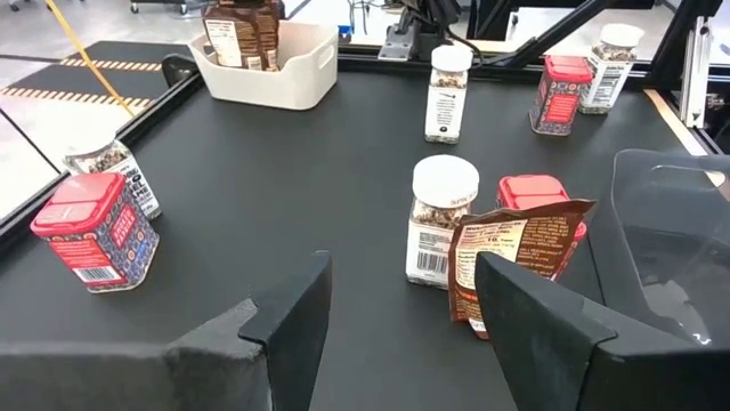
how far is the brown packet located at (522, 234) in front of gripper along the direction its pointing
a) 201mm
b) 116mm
b
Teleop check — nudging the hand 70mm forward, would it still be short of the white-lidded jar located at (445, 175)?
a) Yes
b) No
a
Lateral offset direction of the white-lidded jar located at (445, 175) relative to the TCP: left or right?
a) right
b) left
a
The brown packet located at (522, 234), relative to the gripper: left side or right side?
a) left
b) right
b
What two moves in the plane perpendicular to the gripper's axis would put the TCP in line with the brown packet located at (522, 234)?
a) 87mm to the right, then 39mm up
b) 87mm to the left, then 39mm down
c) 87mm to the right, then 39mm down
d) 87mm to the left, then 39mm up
c
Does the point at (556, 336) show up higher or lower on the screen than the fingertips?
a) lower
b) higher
a
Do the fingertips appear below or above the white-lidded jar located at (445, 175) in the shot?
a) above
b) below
b
